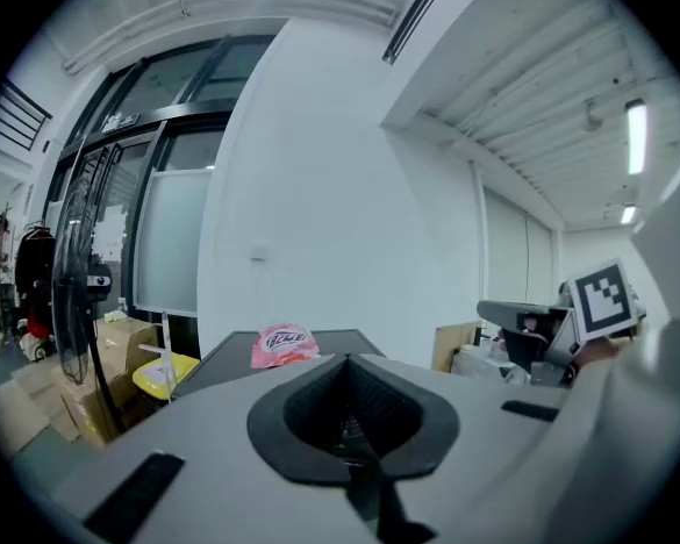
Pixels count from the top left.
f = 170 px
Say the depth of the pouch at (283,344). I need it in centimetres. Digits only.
54

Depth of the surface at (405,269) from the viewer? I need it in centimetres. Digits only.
122

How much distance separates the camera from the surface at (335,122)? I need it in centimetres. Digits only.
111

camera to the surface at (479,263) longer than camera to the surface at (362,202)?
yes

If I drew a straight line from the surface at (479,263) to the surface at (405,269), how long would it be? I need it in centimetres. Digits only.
93

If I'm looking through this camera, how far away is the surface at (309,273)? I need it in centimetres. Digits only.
108

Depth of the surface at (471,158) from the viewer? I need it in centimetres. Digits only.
146

